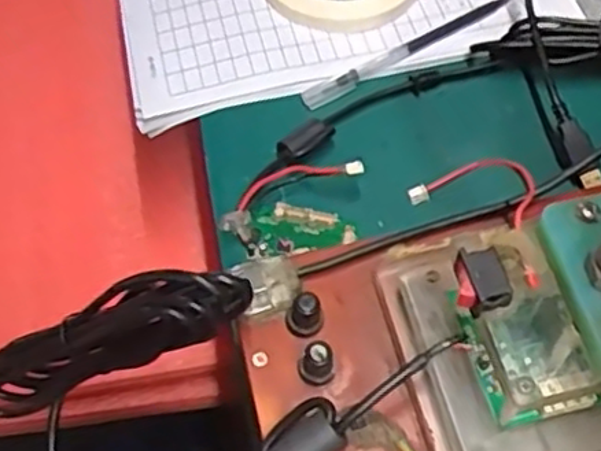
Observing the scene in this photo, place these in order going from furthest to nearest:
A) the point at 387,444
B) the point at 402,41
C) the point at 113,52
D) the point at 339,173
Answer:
the point at 113,52 → the point at 402,41 → the point at 339,173 → the point at 387,444

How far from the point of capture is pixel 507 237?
29.6 centimetres

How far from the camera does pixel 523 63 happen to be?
50.4 cm

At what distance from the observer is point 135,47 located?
53.0cm

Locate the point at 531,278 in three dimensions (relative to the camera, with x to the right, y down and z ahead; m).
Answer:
(0.082, 0.019, 0.289)

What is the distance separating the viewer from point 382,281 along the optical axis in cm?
35.8

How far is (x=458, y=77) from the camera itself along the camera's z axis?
20.10 inches

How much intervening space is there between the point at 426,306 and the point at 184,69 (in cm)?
25.7

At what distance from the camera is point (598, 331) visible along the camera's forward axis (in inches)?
10.78

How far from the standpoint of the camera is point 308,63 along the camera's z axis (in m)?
0.515

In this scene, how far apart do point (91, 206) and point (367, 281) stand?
1.199 ft

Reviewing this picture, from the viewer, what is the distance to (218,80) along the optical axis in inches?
20.10

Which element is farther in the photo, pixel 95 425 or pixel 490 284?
pixel 95 425

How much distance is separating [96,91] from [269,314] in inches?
16.52

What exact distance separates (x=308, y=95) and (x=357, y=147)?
5.0cm

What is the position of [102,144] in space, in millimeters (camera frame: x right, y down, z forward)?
(-164, -67, 675)

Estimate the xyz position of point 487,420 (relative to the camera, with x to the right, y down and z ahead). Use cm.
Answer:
(7.1, 7.4, 31.1)

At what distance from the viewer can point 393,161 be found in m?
0.487

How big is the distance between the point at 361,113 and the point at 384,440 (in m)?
0.230

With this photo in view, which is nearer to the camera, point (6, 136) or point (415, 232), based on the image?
point (415, 232)

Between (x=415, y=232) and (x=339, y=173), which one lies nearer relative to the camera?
(x=415, y=232)

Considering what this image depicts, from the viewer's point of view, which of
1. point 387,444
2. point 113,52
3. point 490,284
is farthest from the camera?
point 113,52

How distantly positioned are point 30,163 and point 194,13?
224 millimetres
